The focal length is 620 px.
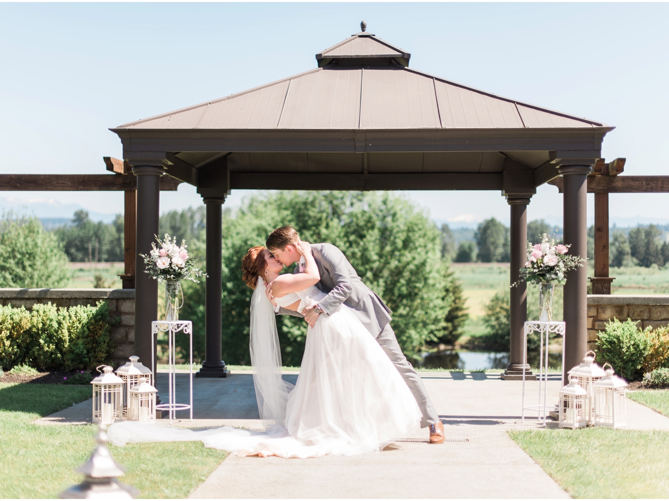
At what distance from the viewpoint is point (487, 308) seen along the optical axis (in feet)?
136

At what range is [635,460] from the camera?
14.9ft

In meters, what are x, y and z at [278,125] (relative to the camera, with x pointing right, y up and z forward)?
(-0.57, 1.28, 6.25)

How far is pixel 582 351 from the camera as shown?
611cm

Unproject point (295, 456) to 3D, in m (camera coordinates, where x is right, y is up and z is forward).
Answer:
(-0.30, -1.58, 4.71)

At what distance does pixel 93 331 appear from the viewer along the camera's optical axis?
8854 mm

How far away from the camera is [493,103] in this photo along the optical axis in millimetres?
6620

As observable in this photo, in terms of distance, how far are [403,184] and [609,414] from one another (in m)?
4.35

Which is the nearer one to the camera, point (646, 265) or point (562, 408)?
point (562, 408)

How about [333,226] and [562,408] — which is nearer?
[562,408]

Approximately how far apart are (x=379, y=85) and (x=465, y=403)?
381cm

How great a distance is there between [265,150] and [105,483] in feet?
14.0

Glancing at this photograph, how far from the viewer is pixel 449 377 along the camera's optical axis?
9.18m

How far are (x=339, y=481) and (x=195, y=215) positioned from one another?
6377cm

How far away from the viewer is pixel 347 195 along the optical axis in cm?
2649

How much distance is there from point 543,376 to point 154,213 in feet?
21.1

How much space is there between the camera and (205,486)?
3.95 m

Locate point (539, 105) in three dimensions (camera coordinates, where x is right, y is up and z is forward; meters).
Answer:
(2.19, 1.55, 6.59)

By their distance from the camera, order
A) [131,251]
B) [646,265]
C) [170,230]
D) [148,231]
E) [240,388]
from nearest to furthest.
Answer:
[148,231], [240,388], [131,251], [646,265], [170,230]

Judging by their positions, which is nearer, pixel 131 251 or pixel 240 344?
pixel 131 251

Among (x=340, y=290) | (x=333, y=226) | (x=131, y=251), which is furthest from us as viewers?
(x=333, y=226)

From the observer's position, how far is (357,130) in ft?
20.2

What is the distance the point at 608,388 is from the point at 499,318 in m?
36.2
